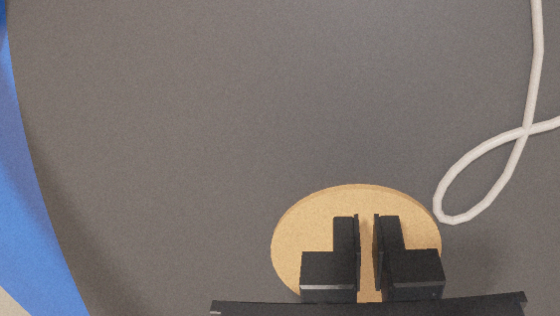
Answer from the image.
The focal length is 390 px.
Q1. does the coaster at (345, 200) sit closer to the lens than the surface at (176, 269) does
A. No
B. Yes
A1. B

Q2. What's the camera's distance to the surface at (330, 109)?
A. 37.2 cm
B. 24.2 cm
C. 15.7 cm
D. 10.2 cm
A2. C

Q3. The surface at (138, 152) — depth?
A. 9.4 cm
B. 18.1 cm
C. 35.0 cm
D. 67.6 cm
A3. B

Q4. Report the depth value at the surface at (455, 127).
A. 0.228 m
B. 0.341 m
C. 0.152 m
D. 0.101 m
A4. C

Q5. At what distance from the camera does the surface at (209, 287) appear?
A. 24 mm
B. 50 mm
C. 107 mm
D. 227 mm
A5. D

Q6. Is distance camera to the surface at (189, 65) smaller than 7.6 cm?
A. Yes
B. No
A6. B

